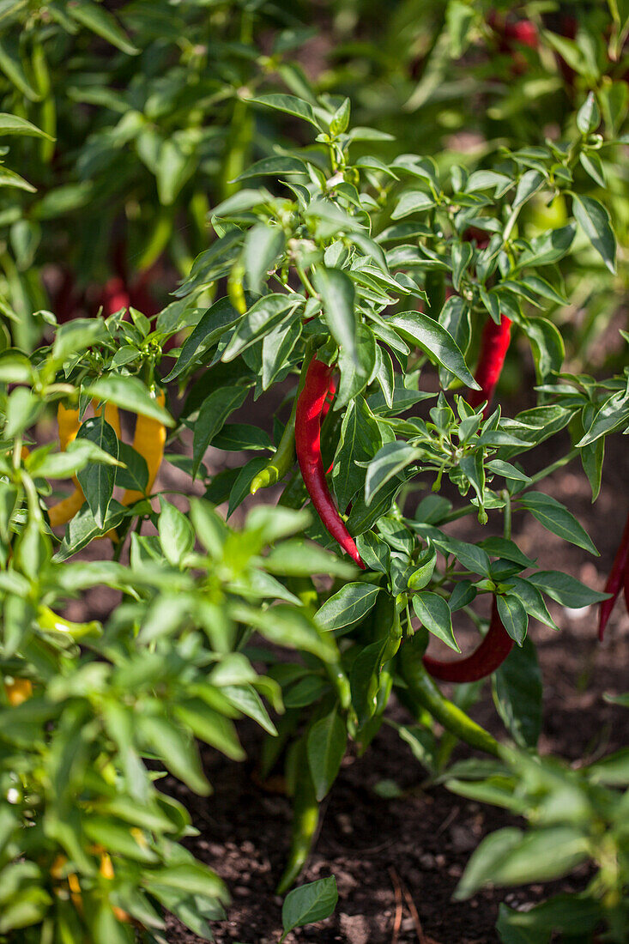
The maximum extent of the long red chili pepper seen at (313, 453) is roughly 4.2 in.
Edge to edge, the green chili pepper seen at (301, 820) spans 0.6 in.
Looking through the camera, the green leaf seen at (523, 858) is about 18.1 in away.
